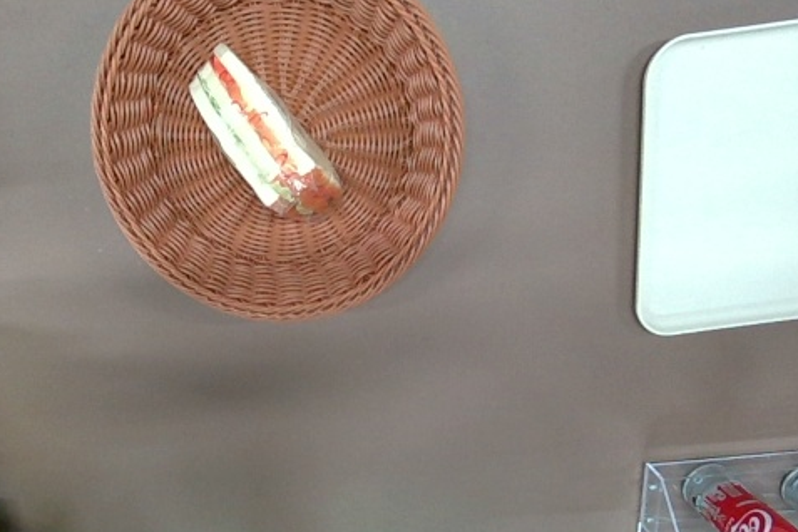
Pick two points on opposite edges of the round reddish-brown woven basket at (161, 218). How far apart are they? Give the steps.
True size: about 28.9 cm
Opposite edges: (91, 126), (462, 126)
Size in the image = 462 - 91 = 371 px
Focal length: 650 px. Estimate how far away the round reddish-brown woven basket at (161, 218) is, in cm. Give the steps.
Distance from the camera = focal length * true size / size in the image = 650 * 28.9 / 371 = 50.6 cm
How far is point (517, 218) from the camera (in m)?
0.590
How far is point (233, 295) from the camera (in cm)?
56.3
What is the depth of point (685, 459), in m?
0.683
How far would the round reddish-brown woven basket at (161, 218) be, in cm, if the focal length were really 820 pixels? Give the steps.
Distance from the camera = focal length * true size / size in the image = 820 * 28.9 / 371 = 63.9 cm
